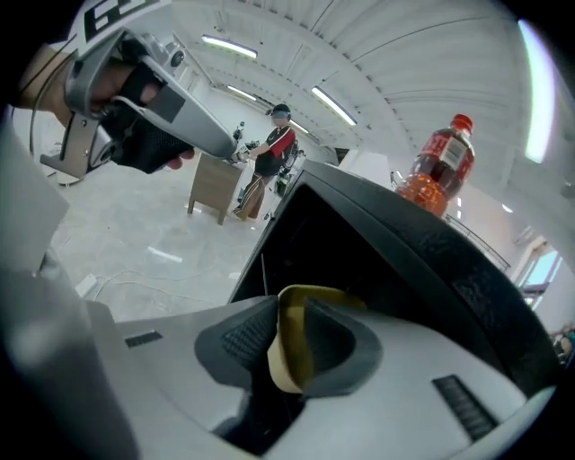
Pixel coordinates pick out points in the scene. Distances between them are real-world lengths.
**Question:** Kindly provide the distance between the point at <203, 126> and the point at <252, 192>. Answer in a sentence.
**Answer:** Taking depth into account, the point at <203, 126> and the point at <252, 192> are 1.81 m apart.

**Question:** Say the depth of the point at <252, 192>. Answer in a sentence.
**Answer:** The point at <252, 192> lies at roughly 1.78 m from the camera.

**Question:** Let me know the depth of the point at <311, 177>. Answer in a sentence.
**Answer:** Looking through the camera, the point at <311, 177> is about 0.18 m away.

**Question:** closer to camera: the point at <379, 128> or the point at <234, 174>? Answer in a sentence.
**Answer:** Of the point at <379, 128> and the point at <234, 174>, the one in front from the camera's view is the point at <234, 174>.

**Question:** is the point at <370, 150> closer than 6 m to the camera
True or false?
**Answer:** True.

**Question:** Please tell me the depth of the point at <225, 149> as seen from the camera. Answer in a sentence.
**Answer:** The camera's distance to the point at <225, 149> comes out to 0.10 m.

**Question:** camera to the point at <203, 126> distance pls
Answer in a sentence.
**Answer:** In camera coordinates, the point at <203, 126> has a depth of 0.08 m.

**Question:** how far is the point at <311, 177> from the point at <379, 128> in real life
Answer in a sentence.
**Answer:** Measured point to point, the point at <379, 128> and the point at <311, 177> are 3.56 m apart.

